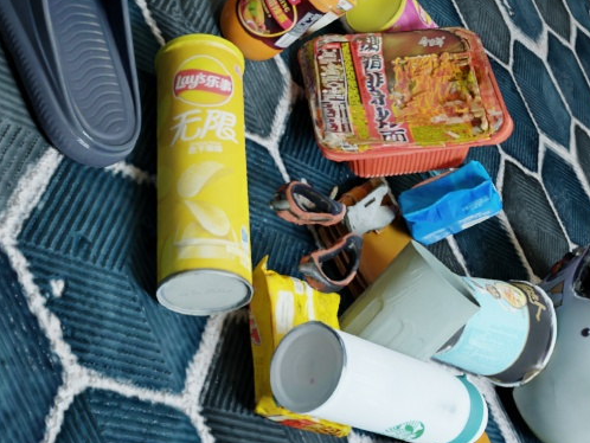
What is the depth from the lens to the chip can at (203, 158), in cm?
82.4
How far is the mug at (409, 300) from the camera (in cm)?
95.0
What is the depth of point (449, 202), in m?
1.05
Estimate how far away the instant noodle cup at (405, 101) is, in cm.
105.7
